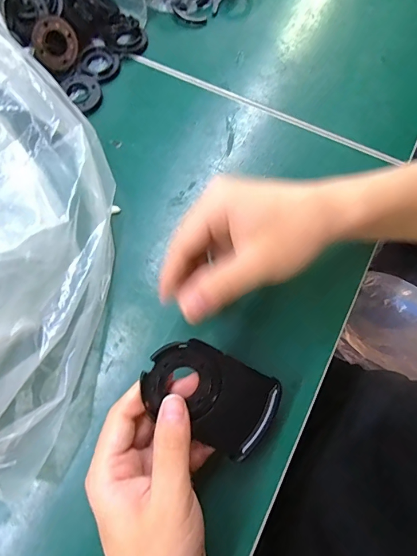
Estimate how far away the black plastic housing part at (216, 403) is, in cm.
24.7
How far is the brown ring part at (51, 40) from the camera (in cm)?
36.7
